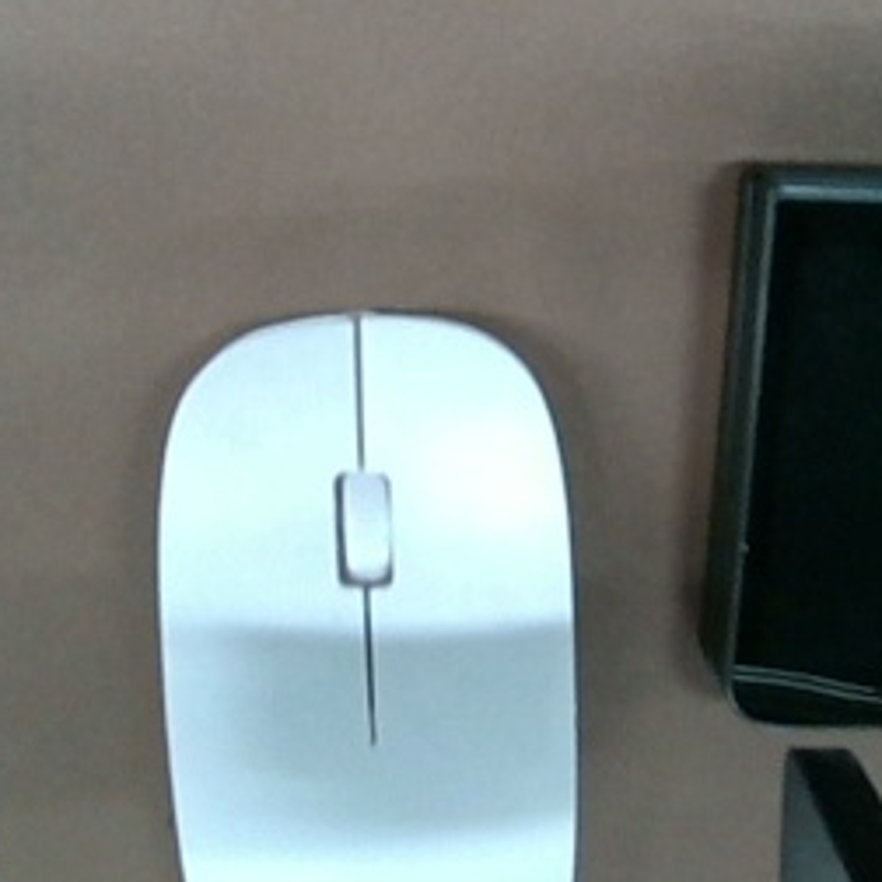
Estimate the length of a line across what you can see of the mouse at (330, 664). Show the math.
True span ≈ 5.6 cm
Endpoints: (164, 669), (573, 657)
Apparent span = √((573 − 164)² + (669 − 657)²) = 409 px
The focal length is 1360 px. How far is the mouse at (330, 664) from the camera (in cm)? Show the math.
Depth = focal length × true span ÷ apparent span = 1360 × 5.6 ÷ 409 = 18.6 cm
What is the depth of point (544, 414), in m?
0.183
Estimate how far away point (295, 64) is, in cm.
18.9
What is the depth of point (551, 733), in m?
0.188
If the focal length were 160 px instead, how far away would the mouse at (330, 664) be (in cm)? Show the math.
Depth = focal length × true span ÷ apparent span = 160 × 5.6 ÷ 409 = 2.2 cm
